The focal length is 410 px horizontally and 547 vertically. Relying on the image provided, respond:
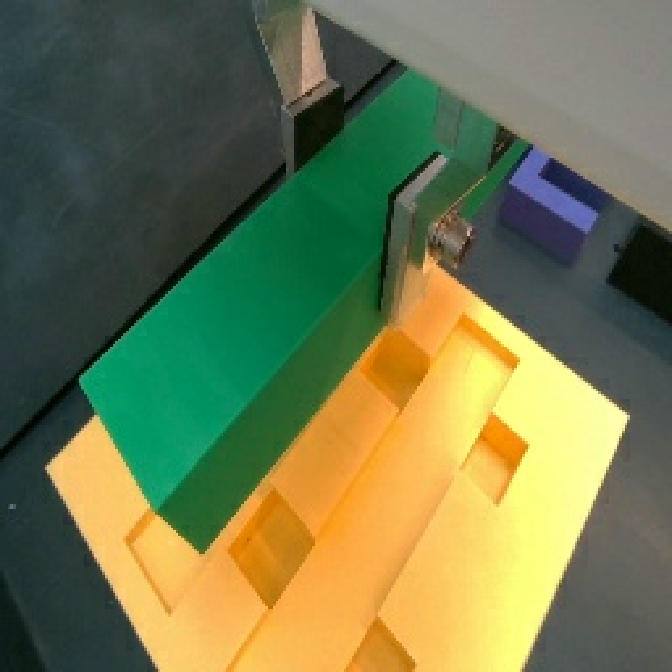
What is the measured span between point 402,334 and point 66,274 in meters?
0.245

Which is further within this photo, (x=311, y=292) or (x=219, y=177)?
(x=219, y=177)

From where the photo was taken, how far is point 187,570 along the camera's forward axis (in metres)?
0.210

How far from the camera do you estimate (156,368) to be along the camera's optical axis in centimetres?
10.6

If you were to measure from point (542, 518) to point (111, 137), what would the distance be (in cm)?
34.6

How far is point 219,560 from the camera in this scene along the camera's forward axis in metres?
0.203

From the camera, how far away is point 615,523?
0.251m

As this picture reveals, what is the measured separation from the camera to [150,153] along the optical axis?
32.7 centimetres

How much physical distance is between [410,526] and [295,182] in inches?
5.86

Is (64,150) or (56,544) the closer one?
(56,544)

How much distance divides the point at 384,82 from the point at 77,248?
333 millimetres

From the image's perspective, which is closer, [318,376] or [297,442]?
[318,376]

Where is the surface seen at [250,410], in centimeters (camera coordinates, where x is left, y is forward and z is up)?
(2.0, 10.4, -1.4)

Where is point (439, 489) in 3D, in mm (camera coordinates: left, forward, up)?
(-61, 223, -61)

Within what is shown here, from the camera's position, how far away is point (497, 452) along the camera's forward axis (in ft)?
0.797

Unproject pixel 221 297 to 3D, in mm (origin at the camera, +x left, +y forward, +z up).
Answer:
(30, 116, 9)

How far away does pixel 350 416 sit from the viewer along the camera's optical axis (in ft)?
0.762

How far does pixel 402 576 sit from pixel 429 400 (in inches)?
3.09

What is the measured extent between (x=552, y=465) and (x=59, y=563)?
0.972 feet

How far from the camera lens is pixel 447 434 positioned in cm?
23.5

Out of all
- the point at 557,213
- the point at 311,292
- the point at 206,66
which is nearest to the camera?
the point at 311,292

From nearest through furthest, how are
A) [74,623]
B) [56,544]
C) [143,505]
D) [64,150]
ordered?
1. [143,505]
2. [74,623]
3. [56,544]
4. [64,150]

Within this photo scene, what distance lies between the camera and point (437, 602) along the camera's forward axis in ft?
0.627
